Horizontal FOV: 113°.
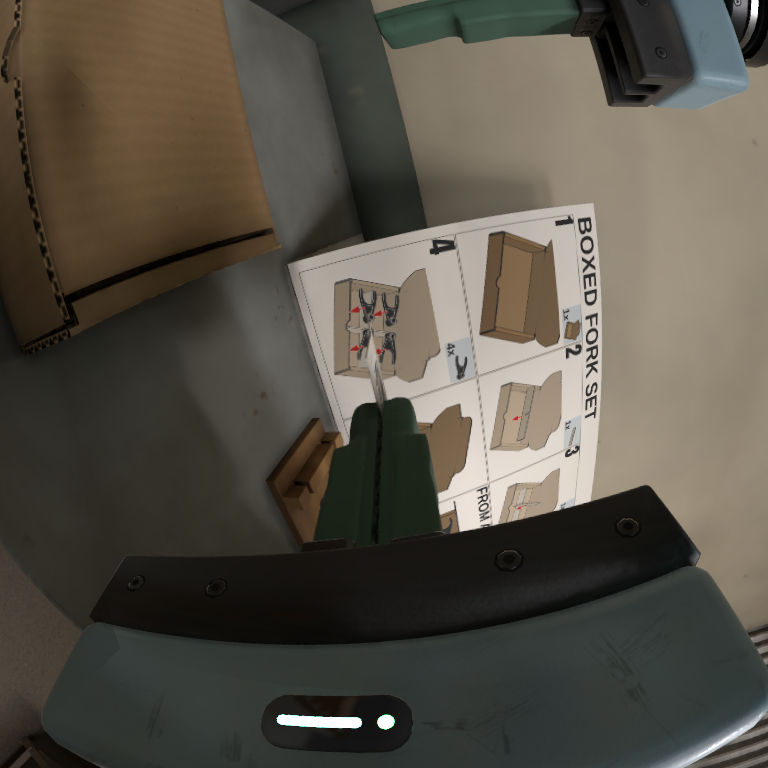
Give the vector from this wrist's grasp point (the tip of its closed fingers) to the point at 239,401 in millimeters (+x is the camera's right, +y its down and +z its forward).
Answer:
(-91, -4, 79)

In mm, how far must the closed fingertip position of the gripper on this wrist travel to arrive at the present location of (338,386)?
183

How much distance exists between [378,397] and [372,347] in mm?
22

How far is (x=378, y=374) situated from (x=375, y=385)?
16mm

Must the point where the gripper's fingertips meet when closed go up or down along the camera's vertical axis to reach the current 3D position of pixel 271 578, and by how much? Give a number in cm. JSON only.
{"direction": "down", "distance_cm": 1.9}

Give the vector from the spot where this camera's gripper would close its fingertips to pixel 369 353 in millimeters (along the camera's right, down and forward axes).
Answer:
(-6, -26, -14)

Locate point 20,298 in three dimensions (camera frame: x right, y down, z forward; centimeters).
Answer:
(-12.0, -2.8, 8.7)

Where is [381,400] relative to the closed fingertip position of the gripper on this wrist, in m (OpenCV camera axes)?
(-0.002, -0.009, -0.007)

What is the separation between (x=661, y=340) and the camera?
413mm

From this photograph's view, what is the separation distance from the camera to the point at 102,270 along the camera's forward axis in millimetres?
98

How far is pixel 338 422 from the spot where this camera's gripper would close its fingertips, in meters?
0.197

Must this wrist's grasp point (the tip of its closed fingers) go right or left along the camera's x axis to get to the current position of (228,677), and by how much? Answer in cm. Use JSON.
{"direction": "left", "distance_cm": 2.3}

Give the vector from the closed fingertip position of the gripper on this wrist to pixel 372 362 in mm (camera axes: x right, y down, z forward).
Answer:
(-5, -23, -11)

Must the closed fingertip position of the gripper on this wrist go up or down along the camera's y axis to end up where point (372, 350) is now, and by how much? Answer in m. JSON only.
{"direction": "up", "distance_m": 0.028}

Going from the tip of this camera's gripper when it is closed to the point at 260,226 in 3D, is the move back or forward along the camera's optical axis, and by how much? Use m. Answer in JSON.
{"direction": "forward", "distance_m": 0.026}

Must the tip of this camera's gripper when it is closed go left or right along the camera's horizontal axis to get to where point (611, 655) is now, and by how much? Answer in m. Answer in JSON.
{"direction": "right", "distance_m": 0.026}

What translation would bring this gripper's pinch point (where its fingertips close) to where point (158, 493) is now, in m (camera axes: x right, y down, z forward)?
(-0.111, 0.038, 0.012)

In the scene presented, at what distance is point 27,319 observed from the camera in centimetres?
9.0

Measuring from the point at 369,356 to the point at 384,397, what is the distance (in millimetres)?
26

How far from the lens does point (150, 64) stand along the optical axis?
0.100 m
